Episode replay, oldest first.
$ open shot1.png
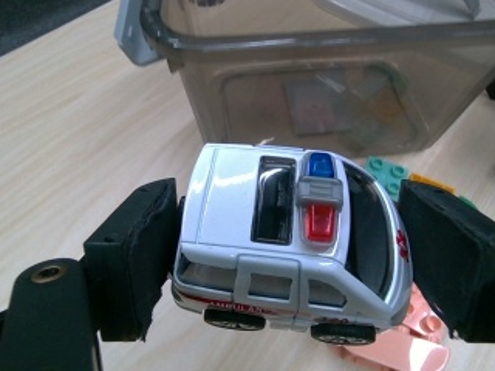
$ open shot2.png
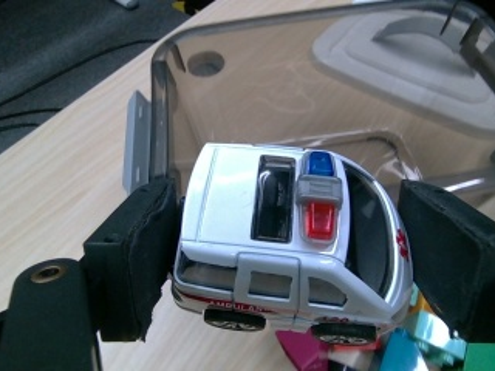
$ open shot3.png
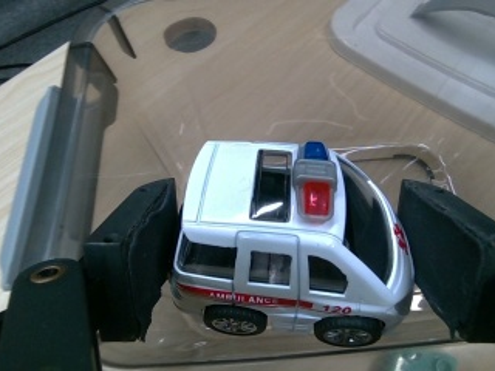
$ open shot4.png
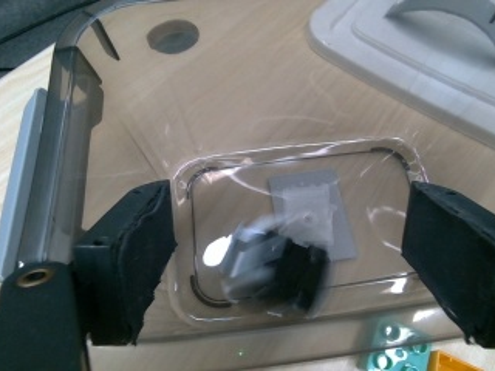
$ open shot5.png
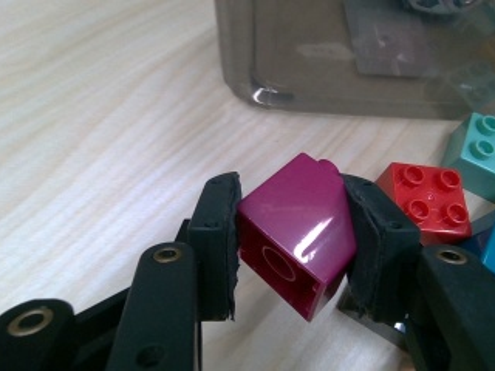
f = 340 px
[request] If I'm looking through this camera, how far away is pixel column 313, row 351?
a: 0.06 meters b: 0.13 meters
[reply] b
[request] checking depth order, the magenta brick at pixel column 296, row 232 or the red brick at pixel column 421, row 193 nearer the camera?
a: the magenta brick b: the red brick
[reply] a
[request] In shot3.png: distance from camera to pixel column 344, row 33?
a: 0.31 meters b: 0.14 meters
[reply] a
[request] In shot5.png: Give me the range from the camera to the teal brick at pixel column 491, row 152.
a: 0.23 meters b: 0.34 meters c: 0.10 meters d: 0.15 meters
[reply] d
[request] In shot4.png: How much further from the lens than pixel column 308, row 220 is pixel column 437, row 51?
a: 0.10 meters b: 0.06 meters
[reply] b
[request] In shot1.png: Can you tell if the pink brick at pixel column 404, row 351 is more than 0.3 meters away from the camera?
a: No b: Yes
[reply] a
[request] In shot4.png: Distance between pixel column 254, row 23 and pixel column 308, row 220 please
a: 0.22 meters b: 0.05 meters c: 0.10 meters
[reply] a
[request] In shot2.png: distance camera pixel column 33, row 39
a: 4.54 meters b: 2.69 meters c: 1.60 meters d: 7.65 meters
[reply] c
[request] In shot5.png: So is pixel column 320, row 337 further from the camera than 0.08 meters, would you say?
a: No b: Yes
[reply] b
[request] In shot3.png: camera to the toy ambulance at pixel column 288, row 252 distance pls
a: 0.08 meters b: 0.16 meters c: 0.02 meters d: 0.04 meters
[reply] a
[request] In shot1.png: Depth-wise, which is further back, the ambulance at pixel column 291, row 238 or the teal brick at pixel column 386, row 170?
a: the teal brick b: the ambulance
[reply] a
